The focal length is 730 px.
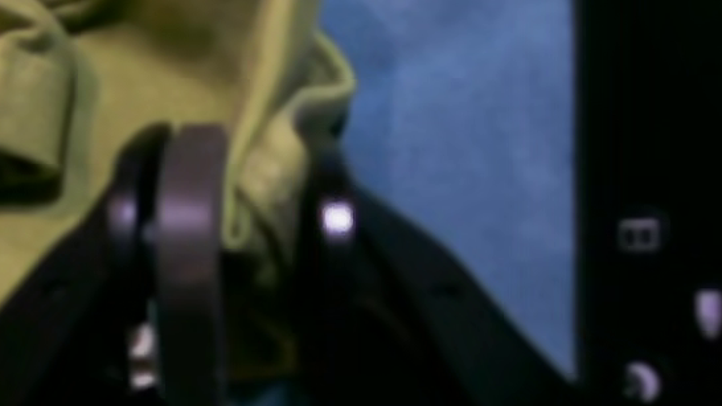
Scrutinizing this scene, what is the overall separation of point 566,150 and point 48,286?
0.266ft

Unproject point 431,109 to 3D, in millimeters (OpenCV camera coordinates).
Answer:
(11, -16, 124)

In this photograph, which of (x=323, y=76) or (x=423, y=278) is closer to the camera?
(x=423, y=278)

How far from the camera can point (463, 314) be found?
2.99 inches

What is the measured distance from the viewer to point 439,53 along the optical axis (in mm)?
125

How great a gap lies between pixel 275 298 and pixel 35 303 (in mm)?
34

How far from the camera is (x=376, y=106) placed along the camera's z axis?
12.6 cm

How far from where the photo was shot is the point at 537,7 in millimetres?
123

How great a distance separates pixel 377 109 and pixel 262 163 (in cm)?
3.4

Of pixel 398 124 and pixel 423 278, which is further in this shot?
pixel 398 124

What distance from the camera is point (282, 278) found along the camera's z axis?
97mm

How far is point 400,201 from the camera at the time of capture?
0.406 ft

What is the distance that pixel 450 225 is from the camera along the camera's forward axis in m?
0.122

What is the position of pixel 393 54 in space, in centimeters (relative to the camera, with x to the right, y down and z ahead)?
(0.5, -2.5, 12.6)

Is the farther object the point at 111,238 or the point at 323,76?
the point at 323,76

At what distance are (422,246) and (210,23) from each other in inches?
2.29

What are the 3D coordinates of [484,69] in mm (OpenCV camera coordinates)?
(20, -22, 123)

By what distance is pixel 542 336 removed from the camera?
118mm

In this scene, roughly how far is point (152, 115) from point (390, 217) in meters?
0.053

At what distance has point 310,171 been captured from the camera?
0.099 metres

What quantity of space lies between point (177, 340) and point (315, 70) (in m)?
0.056
